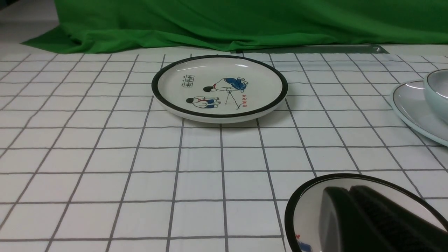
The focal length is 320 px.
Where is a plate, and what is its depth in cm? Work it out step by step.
Location: (214, 88)
Opposite edges: (152, 89), (287, 89)
Apparent size = 287 − 152 = 135 px
Actual size ≈ 18.0 cm
Depth = focal length × actual size / apparent size = 320 × 18.0 / 135 = 42.7 cm
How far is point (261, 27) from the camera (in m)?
0.604
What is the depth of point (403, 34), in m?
0.634
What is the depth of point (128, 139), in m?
0.368
